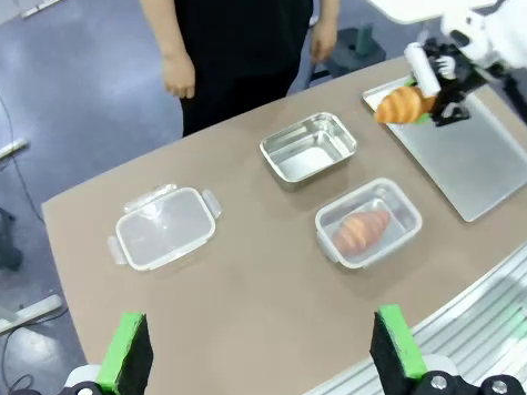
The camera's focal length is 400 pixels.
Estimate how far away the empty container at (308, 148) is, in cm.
87.3
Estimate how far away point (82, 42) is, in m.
2.441
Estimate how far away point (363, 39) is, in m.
1.644
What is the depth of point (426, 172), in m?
0.855
